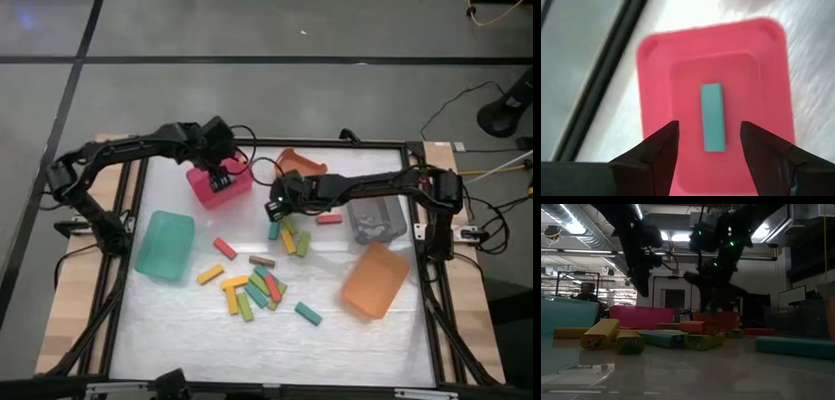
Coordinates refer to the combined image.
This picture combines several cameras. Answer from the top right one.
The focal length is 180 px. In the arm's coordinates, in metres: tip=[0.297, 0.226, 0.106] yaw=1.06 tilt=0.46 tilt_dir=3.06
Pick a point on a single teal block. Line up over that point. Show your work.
Single teal block: pixel (713, 116)
Spot straight below the gripper: (714, 122)
Offset right in the image ≈ 0.000 m
Offset up in the image ≈ 0.006 m
Image right, in the arm's axes = (cos(yaw), sin(yaw)) = (cos(1.06), sin(1.06)) = (0.489, 0.872)
Image up, in the arm's axes = (-sin(yaw), cos(yaw)) = (-0.872, 0.489)
Move = offset right × image right + offset up × image up = 0.000 × (0.489, 0.872) + 0.006 × (-0.872, 0.489) = (-0.005, 0.003) m
New position = tip + move = (0.297, 0.226) + (-0.005, 0.003) = (0.292, 0.229) m
Distance to move = √((-0.005)² + 0.003²) = 0.006 m
Lined up before moving (within 0.02 m)? 0.006 < 0.02, so yes
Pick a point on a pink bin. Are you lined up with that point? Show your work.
Pink bin: pixel (660, 82)
Spot straight below the gripper: (714, 122)
Offset right in the image ≈ -0.063 m
Offset up in the image ≈ 0.047 m
Image right, in the arm's axes = (cos(yaw), sin(yaw)) = (cos(1.06), sin(1.06)) = (0.489, 0.872)
Image up, in the arm's axes = (-sin(yaw), cos(yaw)) = (-0.872, 0.489)
Move = offset right × image right + offset up × image up = -0.063 × (0.489, 0.872) + 0.047 × (-0.872, 0.489) = (-0.072, -0.032) m
New position = tip + move = (0.297, 0.226) + (-0.072, -0.032) = (0.225, 0.194) m
Distance to move = √((-0.072)² + (-0.032)²) = 0.079 m
Lined up (within 0.02 m)? 0.079 ≥ 0.02, so no
